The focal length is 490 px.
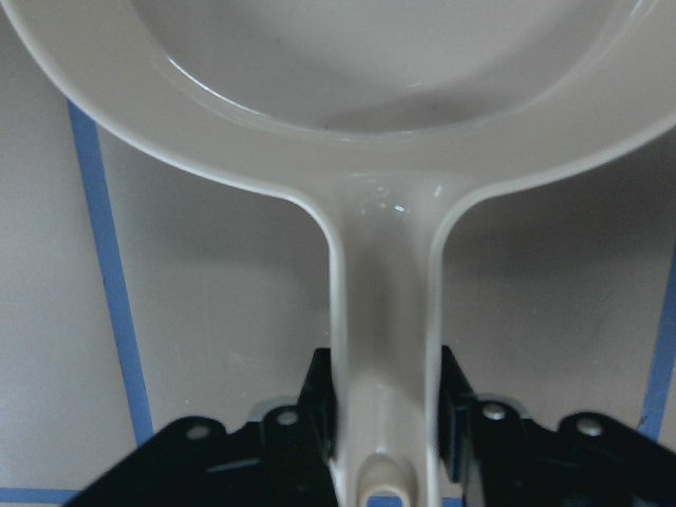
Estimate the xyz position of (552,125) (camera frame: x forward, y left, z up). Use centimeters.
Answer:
(16.3, -6.8, 4.2)

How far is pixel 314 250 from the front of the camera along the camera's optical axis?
7.89 inches

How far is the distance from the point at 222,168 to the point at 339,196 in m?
0.04

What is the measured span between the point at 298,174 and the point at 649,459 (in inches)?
4.53

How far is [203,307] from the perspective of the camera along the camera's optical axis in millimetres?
210

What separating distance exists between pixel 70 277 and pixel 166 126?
0.319ft

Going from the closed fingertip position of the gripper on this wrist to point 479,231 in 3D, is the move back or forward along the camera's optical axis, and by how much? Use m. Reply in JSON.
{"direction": "forward", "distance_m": 0.037}

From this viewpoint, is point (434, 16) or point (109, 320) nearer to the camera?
point (434, 16)

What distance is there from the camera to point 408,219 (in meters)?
0.15

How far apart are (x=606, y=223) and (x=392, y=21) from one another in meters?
0.11

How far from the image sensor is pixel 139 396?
226 millimetres

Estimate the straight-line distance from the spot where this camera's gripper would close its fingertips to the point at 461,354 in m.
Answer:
0.07

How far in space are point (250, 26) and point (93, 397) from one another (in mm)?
176

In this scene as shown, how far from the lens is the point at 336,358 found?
0.458 ft

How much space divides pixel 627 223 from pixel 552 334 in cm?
5.4

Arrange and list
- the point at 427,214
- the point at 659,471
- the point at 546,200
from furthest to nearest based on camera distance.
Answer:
the point at 546,200, the point at 427,214, the point at 659,471

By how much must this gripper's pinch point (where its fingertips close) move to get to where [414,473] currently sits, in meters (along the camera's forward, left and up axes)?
(-0.017, -0.008, -0.025)

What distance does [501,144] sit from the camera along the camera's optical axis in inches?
6.53

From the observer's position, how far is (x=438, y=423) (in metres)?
0.14

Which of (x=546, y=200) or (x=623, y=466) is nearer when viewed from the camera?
(x=623, y=466)

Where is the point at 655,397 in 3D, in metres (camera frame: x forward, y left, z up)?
(0.217, -0.136, -0.064)

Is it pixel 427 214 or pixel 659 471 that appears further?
pixel 427 214

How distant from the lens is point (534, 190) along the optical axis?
0.19 meters

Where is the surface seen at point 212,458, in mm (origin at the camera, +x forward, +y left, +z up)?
(100, 27, -42)

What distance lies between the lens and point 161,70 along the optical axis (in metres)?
0.17

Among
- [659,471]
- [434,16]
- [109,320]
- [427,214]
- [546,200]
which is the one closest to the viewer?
[659,471]

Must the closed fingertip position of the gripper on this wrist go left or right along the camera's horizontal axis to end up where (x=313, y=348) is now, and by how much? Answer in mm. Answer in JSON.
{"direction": "left", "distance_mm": 26}
